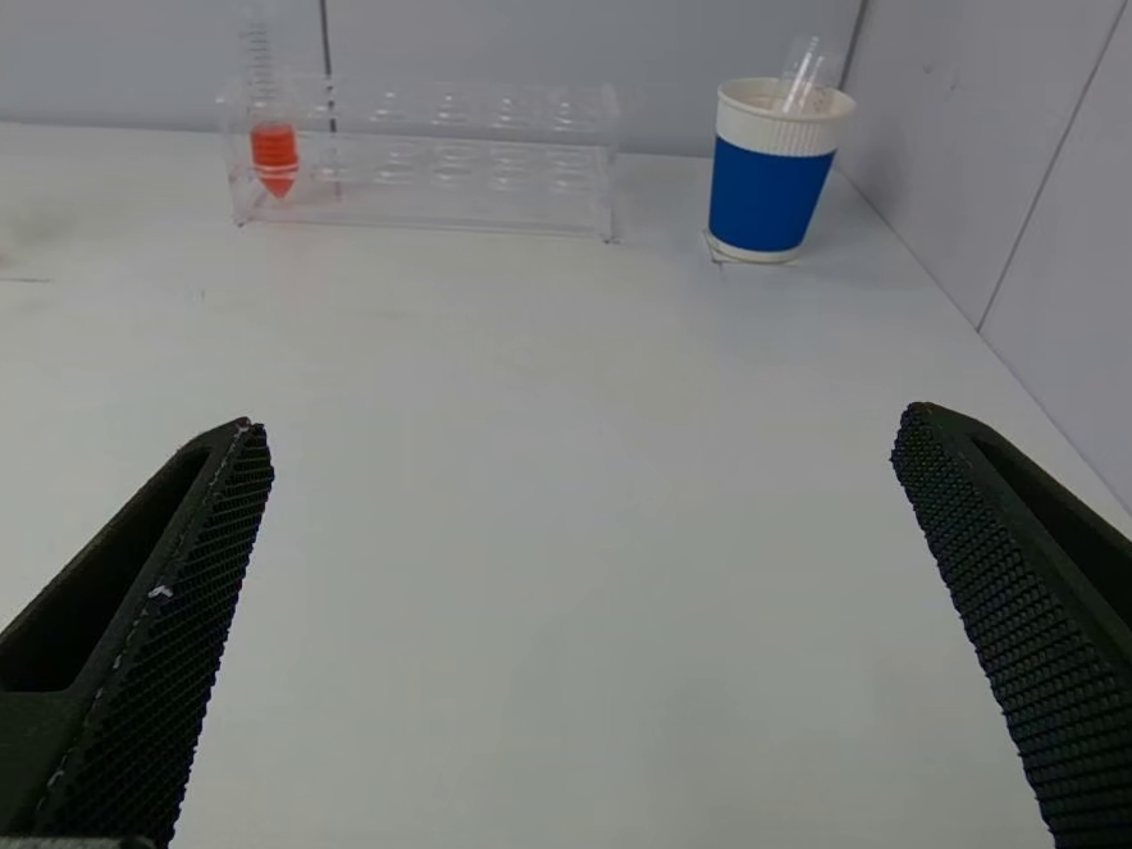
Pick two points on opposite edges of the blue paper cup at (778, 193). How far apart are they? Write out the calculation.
Real span ≈ 8.6 cm
Edges: (773, 261), (785, 114)
Span in pixels = √((785 − 773)² + (261 − 114)²) = 147 px
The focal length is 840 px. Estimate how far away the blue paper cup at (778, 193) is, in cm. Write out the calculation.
Depth = focal length × real span / span in pixels = 840 × 8.6 / 147 = 49.1 cm
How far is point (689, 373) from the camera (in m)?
0.406
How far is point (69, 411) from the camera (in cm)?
35.8
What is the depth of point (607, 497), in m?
0.330
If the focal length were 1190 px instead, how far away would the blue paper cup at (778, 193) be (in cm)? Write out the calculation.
Depth = focal length × real span / span in pixels = 1190 × 8.6 / 147 = 69.6 cm
